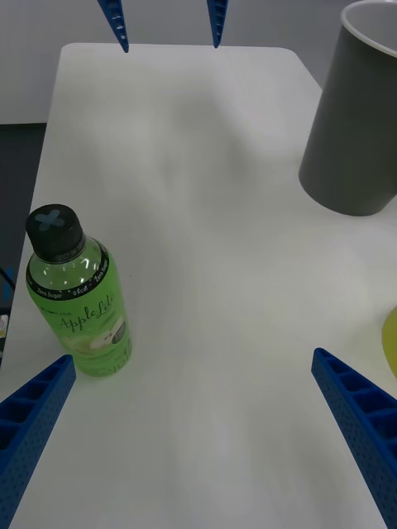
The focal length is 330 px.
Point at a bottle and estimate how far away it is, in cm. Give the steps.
Pixel: (76, 285)
Edges: (41, 313), (114, 265)
Apparent span = √((114 − 41)² + (313 − 265)²) = 87 px
Physical span ≈ 6.0 cm
Distance = focal length × physical span ÷ apparent span = 330 × 6.0 ÷ 87 = 22.8 cm
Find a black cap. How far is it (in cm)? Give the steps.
Pixel: (50, 232)
Edges: (44, 206), (66, 261)
Apparent span = √((66 − 44)² + (261 − 206)²) = 59 px
Physical span ≈ 3.5 cm
Distance = focal length × physical span ÷ apparent span = 330 × 3.5 ÷ 59 = 19.6 cm
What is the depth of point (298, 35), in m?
1.65
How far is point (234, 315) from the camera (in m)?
0.40
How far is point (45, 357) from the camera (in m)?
0.34
